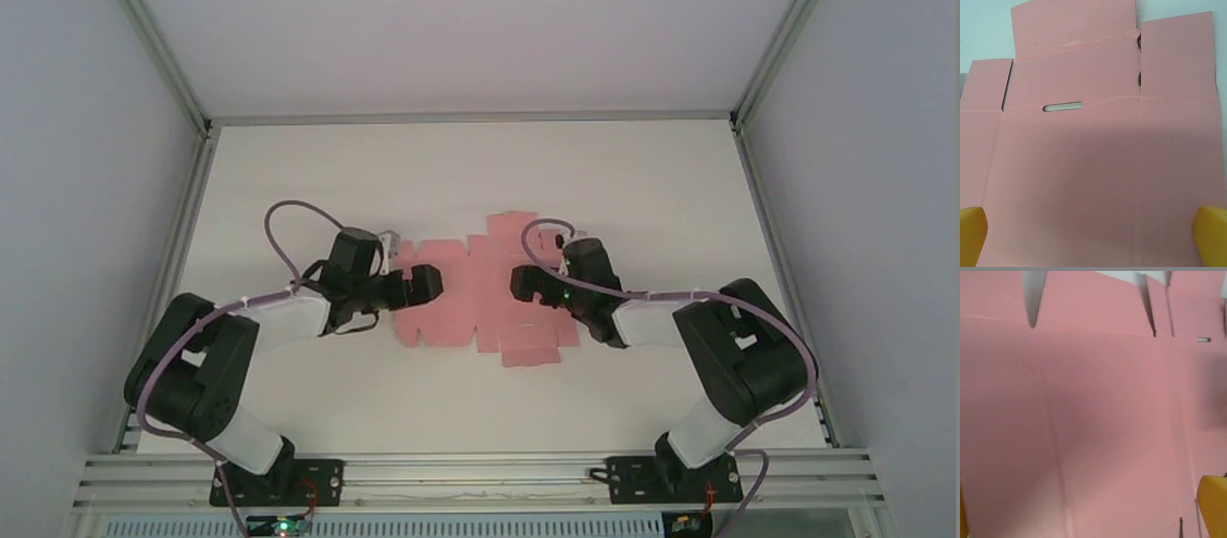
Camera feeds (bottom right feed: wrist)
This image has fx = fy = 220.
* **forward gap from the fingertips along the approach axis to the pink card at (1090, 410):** 52 mm
